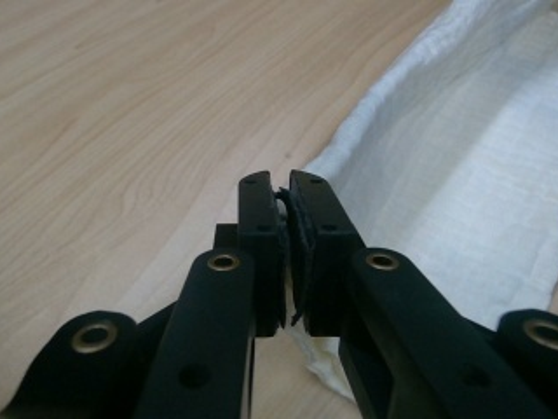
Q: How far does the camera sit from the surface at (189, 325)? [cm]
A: 5.9 centimeters
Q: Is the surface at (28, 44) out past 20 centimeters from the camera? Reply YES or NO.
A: YES
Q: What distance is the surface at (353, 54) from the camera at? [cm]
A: 25.8 centimeters
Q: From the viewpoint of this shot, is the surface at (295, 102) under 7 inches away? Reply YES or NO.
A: NO
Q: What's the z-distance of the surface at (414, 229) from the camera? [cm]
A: 18.8 centimeters
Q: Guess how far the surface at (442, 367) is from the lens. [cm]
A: 5.3 centimeters
